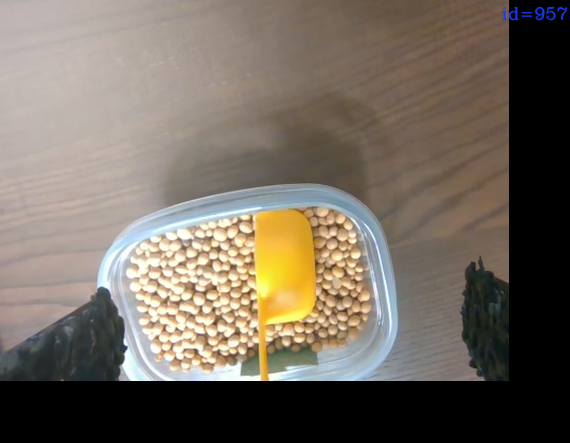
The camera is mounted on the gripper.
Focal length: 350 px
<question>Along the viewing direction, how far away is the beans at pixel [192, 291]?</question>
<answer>0.208 m</answer>
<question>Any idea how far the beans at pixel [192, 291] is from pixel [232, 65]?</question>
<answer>0.151 m</answer>
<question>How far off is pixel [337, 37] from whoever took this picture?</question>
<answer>0.226 m</answer>
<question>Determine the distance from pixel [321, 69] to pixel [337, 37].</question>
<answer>0.023 m</answer>
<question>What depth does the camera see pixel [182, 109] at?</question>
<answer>0.245 m</answer>
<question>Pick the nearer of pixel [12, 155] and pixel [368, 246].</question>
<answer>Pixel [368, 246]</answer>
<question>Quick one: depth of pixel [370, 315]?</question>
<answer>0.201 m</answer>
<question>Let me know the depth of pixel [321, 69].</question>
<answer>0.231 m</answer>
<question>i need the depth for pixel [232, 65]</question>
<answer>0.236 m</answer>
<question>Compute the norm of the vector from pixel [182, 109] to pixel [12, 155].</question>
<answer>0.133 m</answer>
